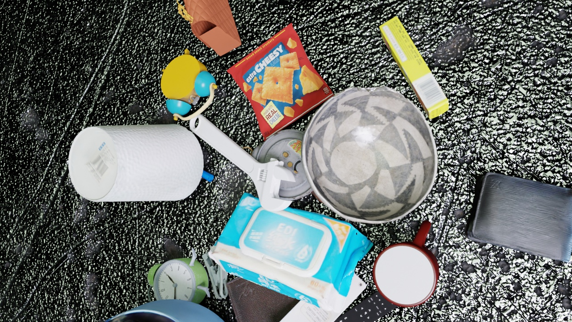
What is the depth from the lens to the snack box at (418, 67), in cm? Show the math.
Opposite edges: (386, 21), (441, 114)
Real size across the line of sight ≈ 15.0 cm
Apparent size = √((441 - 386)² + (114 - 21)²) = 108 px
Focal length ≈ 410 px
Distance from the camera = focal length · real size / apparent size = 410 · 15.0 / 108 = 56.9 cm
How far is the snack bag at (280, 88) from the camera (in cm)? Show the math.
Opposite edges: (256, 47), (299, 118)
Real size across the line of sight ≈ 13.0 cm
Apparent size = √((299 - 256)² + (118 - 47)²) = 83 px
Distance from the camera = focal length · real size / apparent size = 410 · 13.0 / 83 = 64.2 cm
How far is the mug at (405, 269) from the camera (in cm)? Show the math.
Opposite edges: (422, 222), (421, 303)
Real size across the line of sight ≈ 10.2 cm
Apparent size = √((422 - 421)² + (303 - 222)²) = 81 px
Distance from the camera = focal length · real size / apparent size = 410 · 10.2 / 81 = 51.6 cm
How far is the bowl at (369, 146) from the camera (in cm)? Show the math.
Opposite edges: (371, 87), (370, 223)
Real size across the line of sight ≈ 18.3 cm
Apparent size = √((371 - 370)² + (223 - 87)²) = 136 px
Distance from the camera = focal length · real size / apparent size = 410 · 18.3 / 136 = 55.2 cm
